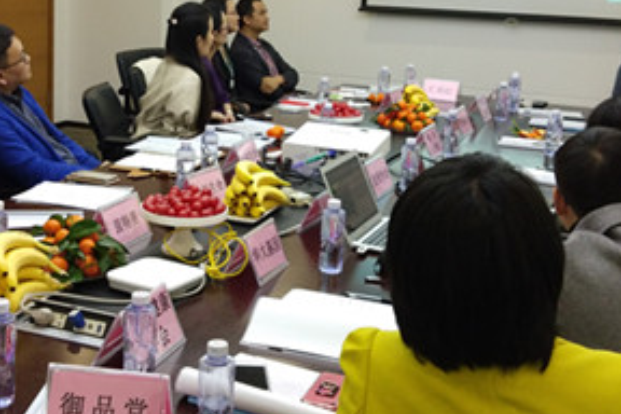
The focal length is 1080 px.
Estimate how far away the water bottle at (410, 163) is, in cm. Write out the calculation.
Opposite edges: (409, 137), (404, 190)
Physical span: about 17.1 cm
Span in pixels = sqrt((409 - 404)^2 + (190 - 137)^2) = 53 px
Depth = focal length * physical span / span in pixels = 1080 * 17.1 / 53 = 348.5 cm
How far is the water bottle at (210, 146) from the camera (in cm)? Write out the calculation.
Opposite edges: (209, 125), (210, 167)
Physical span: about 13.9 cm
Span in pixels = sqrt((210 - 209)^2 + (167 - 125)^2) = 42 px
Depth = focal length * physical span / span in pixels = 1080 * 13.9 / 42 = 357.4 cm
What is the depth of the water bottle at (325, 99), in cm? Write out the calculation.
Opposite edges: (324, 76), (324, 117)
Physical span: about 18.9 cm
Span in pixels = 117 - 76 = 41 px
Depth = focal length * physical span / span in pixels = 1080 * 18.9 / 41 = 497.9 cm
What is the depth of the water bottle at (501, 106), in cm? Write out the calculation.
Opposite edges: (502, 82), (502, 131)
Physical span: about 23.0 cm
Span in pixels = 131 - 82 = 49 px
Depth = focal length * physical span / span in pixels = 1080 * 23.0 / 49 = 506.9 cm
